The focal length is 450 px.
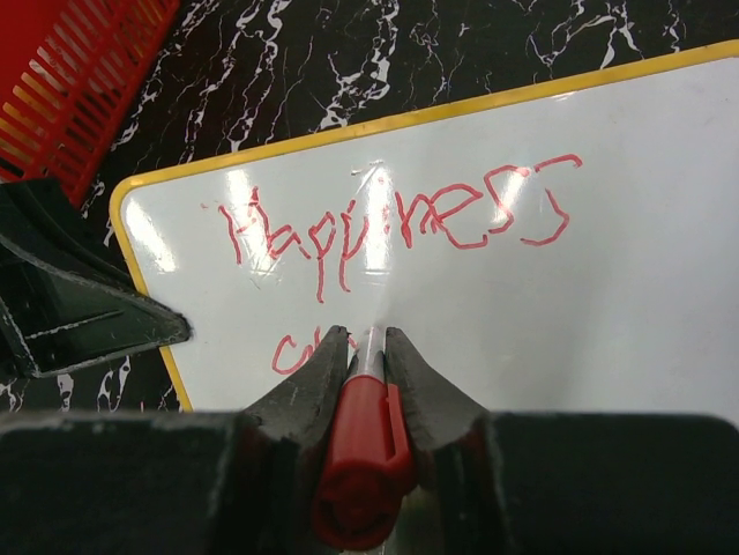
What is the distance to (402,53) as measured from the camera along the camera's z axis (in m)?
0.428

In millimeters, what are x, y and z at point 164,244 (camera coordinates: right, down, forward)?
(-103, -19, 222)

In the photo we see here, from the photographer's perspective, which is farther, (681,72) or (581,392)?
(581,392)

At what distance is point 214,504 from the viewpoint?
32mm

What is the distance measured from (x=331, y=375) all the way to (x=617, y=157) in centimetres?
15.6

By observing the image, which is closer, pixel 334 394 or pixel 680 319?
pixel 334 394

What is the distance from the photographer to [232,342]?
9.25 inches

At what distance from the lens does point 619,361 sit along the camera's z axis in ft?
0.687

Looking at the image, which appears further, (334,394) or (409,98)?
(409,98)

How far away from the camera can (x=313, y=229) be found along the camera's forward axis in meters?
0.210

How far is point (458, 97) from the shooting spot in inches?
15.35

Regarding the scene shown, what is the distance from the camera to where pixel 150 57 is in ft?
1.708

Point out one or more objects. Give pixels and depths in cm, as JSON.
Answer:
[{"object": "red-capped marker", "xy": [364, 451], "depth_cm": 6.6}]

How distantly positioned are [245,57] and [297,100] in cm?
10.4

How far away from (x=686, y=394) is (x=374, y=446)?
0.675ft

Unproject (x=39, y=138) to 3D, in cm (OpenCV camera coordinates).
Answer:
(-30.7, -13.2, 41.0)

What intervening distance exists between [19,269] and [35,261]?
1.6 cm

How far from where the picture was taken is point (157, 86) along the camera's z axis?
20.16 inches
